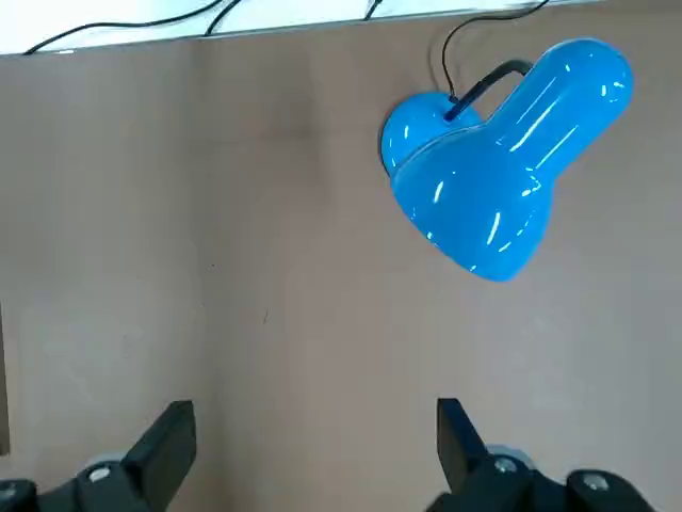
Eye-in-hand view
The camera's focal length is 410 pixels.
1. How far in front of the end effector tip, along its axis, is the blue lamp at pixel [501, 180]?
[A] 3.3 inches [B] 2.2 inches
[A] 3.3 inches
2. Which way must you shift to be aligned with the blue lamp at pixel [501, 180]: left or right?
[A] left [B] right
[B] right
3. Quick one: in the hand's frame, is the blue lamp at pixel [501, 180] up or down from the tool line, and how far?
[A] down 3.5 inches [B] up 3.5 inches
[B] up 3.5 inches
